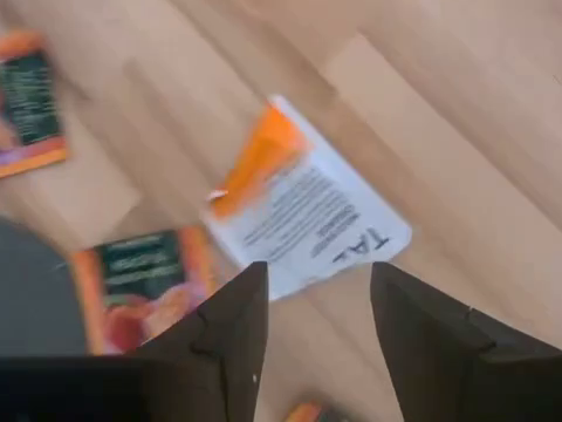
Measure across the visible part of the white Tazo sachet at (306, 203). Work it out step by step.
Real size ≈ 6.3 cm
Endpoints: (242, 266), (347, 164)
Size in pixels = √((347 − 242)² + (266 − 164)²) = 146 px
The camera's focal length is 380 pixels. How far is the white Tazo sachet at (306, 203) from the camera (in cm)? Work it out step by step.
Distance = focal length × real size ÷ size in pixels = 380 × 6.3 ÷ 146 = 16.4 cm
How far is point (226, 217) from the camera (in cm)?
16.5
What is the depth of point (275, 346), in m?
0.170
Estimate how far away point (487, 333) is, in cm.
6.5
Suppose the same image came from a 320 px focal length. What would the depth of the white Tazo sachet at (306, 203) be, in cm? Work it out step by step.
Distance = focal length × real size ÷ size in pixels = 320 × 6.3 ÷ 146 = 13.8 cm
